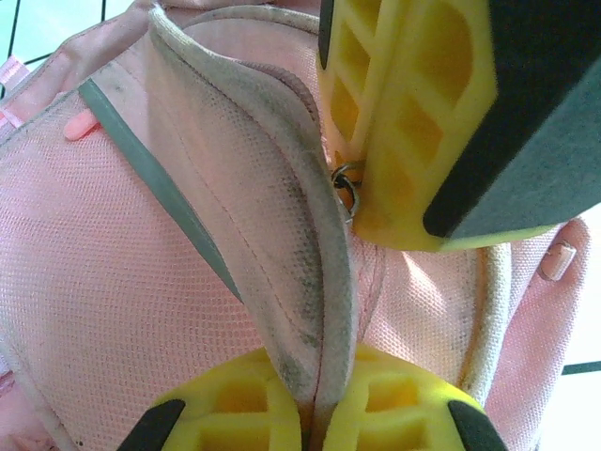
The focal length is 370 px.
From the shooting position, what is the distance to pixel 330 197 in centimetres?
6.4

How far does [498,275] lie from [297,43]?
11.9 centimetres

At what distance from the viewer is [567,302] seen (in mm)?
123

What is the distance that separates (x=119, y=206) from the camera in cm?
14.8

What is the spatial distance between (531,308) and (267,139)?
11.1 cm

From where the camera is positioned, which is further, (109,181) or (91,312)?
(109,181)

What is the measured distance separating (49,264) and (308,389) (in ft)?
0.41

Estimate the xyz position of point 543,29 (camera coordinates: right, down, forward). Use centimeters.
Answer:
(2.2, -1.8, 3.3)

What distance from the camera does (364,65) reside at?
67 millimetres

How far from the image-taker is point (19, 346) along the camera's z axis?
136 mm

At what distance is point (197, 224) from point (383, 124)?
8.1 cm

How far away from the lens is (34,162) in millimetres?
171

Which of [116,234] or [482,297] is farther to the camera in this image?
[116,234]

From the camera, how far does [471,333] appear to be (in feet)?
0.35

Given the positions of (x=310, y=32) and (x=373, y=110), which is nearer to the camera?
(x=373, y=110)

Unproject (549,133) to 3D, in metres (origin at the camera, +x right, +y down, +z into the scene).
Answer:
(0.027, -0.010, 0.039)

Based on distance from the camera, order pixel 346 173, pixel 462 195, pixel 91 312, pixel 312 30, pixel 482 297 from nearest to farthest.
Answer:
pixel 462 195
pixel 346 173
pixel 482 297
pixel 91 312
pixel 312 30

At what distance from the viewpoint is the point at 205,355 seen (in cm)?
11.3

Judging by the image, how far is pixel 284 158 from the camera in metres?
0.07

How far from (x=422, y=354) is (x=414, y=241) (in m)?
0.06

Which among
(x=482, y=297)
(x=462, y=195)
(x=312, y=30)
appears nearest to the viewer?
(x=462, y=195)

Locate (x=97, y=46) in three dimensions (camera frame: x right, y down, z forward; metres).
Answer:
(-0.117, -0.105, 0.214)
